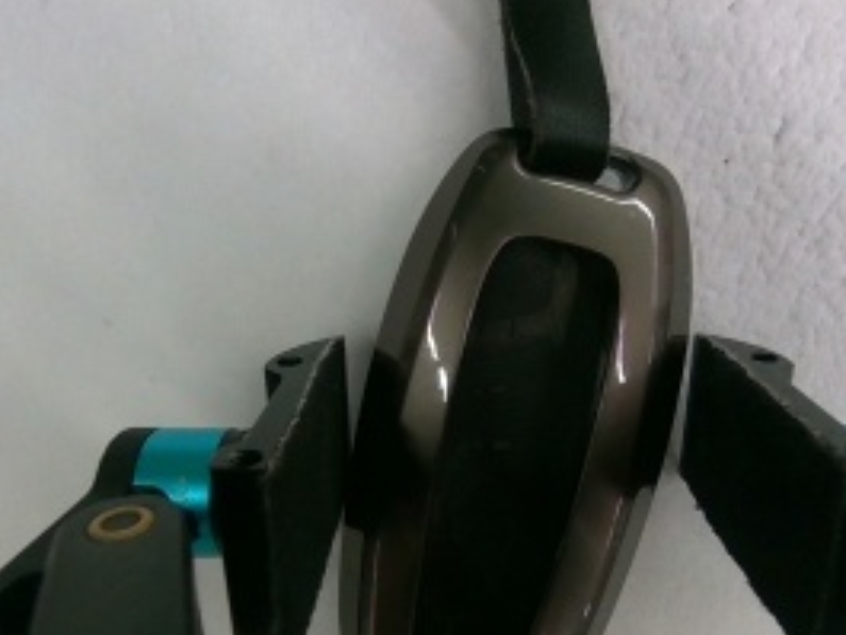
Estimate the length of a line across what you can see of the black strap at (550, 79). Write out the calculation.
Actual span ≈ 1.0 cm
Edge pixels: (513, 85), (601, 71)
Span in pixels = √((601 - 513)² + (85 - 71)²) = 89 px
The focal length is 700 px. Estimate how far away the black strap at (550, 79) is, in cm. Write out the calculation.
Depth = focal length × actual span / span in pixels = 700 × 1.0 / 89 = 7.9 cm
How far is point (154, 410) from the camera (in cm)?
11.1
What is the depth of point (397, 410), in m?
0.081
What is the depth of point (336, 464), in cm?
8.6
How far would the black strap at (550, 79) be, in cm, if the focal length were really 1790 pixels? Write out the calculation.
Depth = focal length × actual span / span in pixels = 1790 × 1.0 / 89 = 20.1 cm
